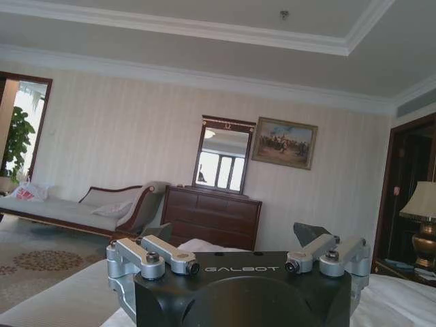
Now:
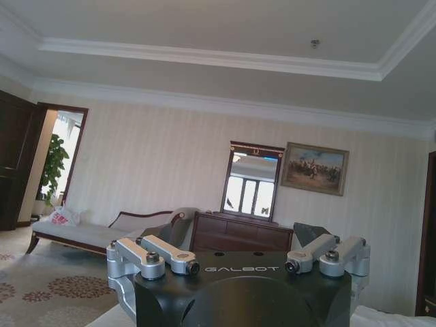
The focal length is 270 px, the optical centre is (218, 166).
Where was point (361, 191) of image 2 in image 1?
[327, 164]
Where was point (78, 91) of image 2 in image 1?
[39, 60]
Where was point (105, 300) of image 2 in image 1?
[73, 271]
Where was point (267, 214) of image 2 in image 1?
[237, 188]
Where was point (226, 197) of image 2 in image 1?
[198, 171]
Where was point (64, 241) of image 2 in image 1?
[31, 217]
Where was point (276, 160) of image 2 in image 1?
[247, 135]
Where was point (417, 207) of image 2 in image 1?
[378, 180]
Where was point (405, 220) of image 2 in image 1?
[366, 192]
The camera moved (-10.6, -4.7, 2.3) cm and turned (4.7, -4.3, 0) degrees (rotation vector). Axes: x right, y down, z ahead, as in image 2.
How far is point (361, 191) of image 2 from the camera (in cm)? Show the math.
In image 1: (327, 164)
Lens distortion: small
Corrected for the turn = (327, 164) rotated by (-4.7, 4.3, 0) degrees = (352, 187)
Disparity in x = 352 - 361 = -9 px, too small to triangulate
Depth by eye ≈ 341.7 cm
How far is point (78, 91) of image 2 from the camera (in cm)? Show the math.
In image 1: (39, 60)
Lens distortion: small
Corrected for the turn = (39, 60) rotated by (-4.7, 4.3, 0) degrees = (71, 89)
Disparity in x = 71 - 78 = -7 px, too small to triangulate
Depth by eye ≈ 409.3 cm
